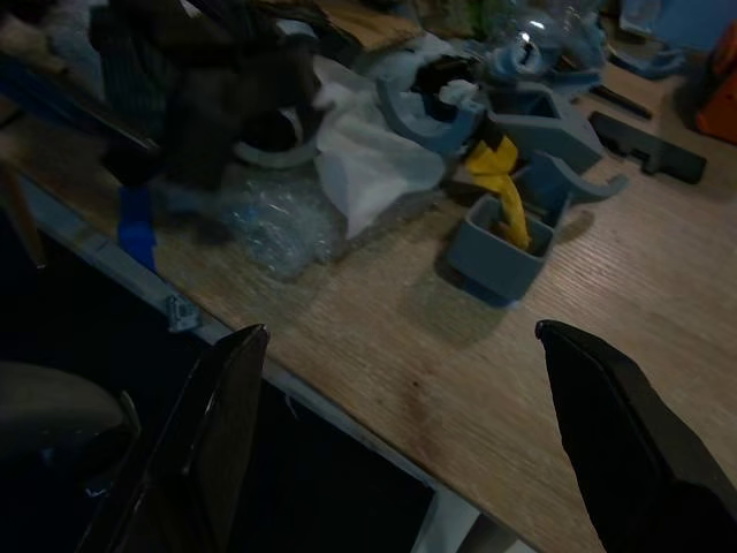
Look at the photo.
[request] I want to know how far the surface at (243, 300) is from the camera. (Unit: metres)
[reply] 0.245 metres.
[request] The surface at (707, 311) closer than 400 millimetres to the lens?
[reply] Yes.
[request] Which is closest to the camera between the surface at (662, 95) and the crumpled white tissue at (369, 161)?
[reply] The crumpled white tissue at (369, 161).
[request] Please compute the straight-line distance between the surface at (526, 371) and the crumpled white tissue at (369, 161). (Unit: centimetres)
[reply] 13.3 centimetres.
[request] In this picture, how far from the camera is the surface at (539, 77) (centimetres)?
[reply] 30.4 centimetres.
